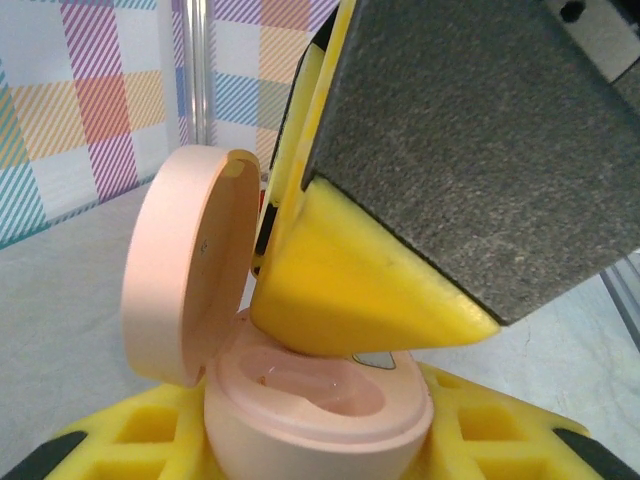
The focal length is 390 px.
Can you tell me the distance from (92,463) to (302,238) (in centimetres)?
4.2

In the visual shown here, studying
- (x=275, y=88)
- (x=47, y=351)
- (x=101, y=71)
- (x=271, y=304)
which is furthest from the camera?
(x=275, y=88)

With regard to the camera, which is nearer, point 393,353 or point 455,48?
point 455,48

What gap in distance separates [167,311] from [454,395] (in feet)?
0.164

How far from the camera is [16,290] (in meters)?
0.396

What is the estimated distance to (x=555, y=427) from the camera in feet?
0.198

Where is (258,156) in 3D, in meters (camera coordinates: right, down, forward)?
(-0.112, -0.170, 0.788)

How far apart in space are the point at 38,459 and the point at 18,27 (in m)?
0.557

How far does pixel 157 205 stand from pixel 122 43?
65.9 cm

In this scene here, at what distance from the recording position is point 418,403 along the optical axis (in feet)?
0.198

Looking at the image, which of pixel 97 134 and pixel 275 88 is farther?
pixel 275 88

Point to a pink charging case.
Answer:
(320, 410)

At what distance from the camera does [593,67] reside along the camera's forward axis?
0.044 metres

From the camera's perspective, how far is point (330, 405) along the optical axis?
62 millimetres

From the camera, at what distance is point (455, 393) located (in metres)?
0.069

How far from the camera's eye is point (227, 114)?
2.529ft

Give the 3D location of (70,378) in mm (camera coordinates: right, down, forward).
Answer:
(-197, 111, 314)

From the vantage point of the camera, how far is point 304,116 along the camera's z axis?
0.301 ft
